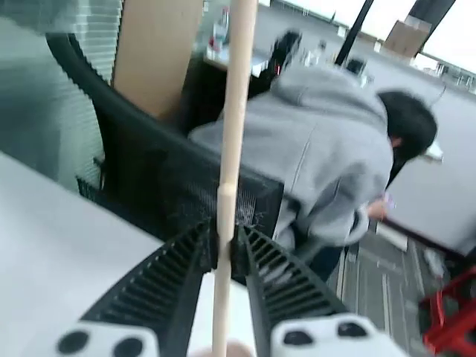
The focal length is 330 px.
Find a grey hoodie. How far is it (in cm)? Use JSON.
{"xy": [314, 134], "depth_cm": 72.5}
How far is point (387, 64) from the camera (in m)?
1.817
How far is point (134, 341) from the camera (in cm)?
7.2
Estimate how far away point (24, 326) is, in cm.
34.6
